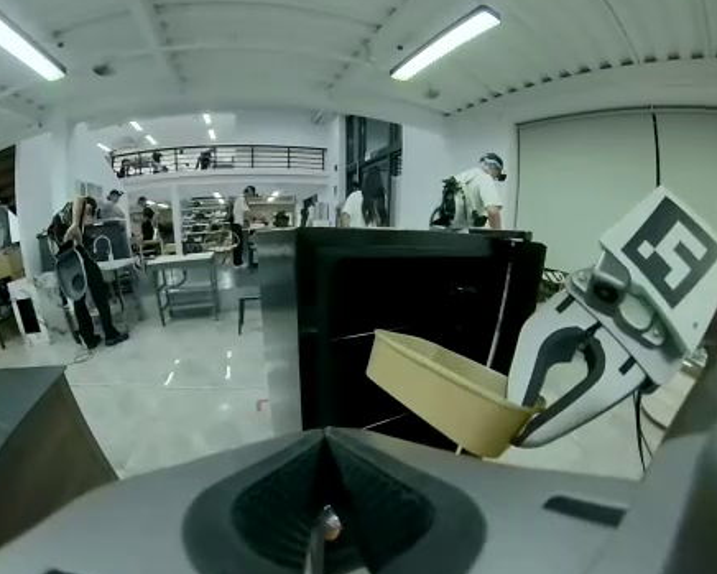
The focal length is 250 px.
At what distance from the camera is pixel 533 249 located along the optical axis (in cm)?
39.0

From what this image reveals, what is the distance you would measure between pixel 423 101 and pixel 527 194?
75.57 inches

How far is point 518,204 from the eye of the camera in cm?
310.1

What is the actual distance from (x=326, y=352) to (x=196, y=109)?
391.2 cm

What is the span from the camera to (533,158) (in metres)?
2.789

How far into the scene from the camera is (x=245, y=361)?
1.846 metres

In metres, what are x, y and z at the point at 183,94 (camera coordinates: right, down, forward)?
(-2.028, -2.430, 2.182)

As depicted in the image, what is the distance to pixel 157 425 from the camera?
103.8cm

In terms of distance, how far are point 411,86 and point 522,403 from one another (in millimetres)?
3801

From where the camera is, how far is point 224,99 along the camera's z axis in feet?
8.166

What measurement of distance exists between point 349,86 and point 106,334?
4085mm

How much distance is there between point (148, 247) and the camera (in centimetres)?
342.6

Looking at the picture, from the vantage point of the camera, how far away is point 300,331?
0.265 m

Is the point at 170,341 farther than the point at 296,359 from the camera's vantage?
Yes

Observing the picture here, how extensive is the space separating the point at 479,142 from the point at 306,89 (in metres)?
2.471

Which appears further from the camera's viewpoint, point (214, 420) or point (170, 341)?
point (170, 341)

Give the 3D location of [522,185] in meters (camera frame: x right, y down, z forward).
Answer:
(2.211, -1.377, 3.007)

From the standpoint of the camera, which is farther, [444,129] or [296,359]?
[444,129]

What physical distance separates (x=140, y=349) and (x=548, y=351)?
9.161 feet

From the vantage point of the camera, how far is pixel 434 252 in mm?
328

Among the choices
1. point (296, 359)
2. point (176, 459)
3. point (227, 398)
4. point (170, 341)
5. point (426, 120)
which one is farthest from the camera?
point (426, 120)

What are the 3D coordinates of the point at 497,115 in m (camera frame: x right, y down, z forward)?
(1.938, -2.329, 2.901)

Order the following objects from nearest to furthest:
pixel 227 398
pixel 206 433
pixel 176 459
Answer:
pixel 176 459, pixel 206 433, pixel 227 398
